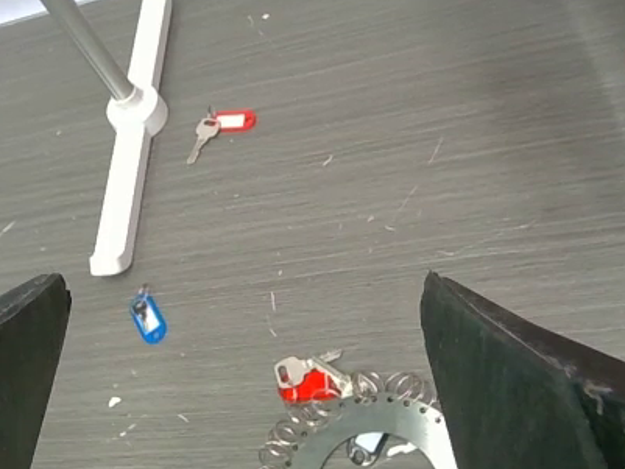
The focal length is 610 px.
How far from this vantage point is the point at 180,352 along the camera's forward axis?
1.621 feet

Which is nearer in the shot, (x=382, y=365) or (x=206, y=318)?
(x=382, y=365)

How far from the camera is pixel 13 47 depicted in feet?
2.450

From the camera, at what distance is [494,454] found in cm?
11.0

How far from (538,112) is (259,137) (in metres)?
0.242

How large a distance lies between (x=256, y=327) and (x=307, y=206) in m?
0.114

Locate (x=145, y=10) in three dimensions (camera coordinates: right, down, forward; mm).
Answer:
(-188, -253, 666)

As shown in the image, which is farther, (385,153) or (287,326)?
(385,153)

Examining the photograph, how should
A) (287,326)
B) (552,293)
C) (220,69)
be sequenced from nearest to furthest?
(552,293) < (287,326) < (220,69)

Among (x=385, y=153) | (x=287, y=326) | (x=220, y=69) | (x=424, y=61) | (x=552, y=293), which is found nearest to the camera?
(x=552, y=293)

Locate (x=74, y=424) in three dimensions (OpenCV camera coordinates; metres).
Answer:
(-0.194, 0.155, 0.486)

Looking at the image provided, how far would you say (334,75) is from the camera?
1.929 feet

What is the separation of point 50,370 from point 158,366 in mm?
372

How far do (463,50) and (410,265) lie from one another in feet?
0.708

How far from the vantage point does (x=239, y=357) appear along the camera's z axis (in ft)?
1.575

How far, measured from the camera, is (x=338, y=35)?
0.611 meters

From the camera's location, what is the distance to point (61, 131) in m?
0.650

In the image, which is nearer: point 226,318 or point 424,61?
point 226,318

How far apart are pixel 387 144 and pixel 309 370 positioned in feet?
0.676

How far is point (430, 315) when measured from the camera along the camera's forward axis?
0.481 ft

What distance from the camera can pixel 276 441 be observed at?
17.43 inches

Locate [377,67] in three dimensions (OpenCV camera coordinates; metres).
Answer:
(0.061, -0.157, 0.580)

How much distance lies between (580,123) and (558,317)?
16.3cm
